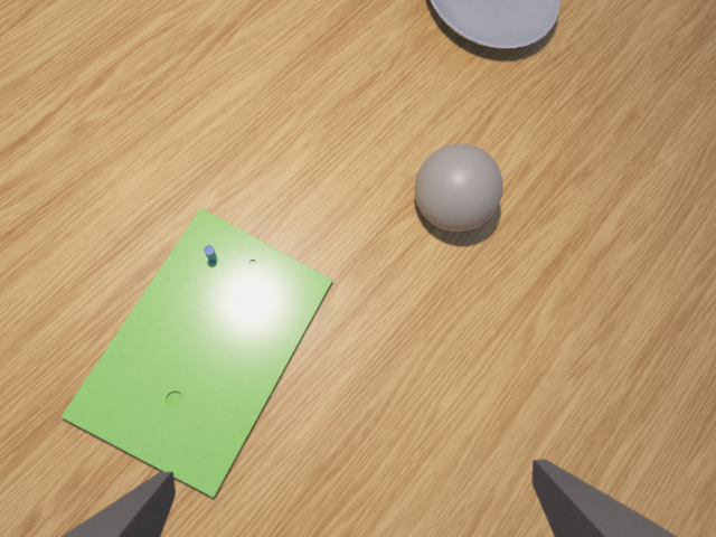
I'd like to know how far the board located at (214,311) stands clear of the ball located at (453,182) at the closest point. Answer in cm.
9
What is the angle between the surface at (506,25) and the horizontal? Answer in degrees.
2
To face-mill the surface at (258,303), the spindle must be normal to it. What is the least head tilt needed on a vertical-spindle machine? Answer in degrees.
0
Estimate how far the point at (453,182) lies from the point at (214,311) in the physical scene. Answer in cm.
21
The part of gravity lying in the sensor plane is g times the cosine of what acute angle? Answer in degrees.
73
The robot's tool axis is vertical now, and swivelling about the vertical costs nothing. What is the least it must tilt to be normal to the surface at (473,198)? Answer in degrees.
36
